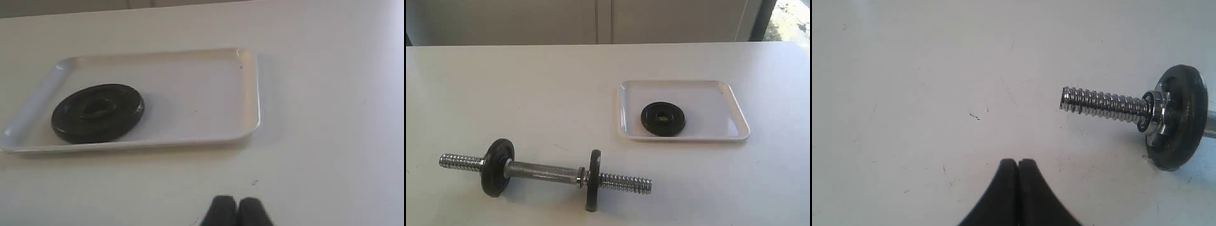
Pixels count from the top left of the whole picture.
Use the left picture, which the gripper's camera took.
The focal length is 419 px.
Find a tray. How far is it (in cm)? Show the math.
Location: (195, 92)
Opposite edges: (21, 107), (258, 94)
Span in pixels = sqrt((258 - 21)**2 + (107 - 94)**2) = 237 px
True span ~ 26.1 cm
Distance = focal length * true span / span in pixels = 419 * 26.1 / 237 = 46.1 cm
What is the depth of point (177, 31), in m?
0.627
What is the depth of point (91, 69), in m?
0.547
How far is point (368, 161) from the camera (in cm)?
35.9
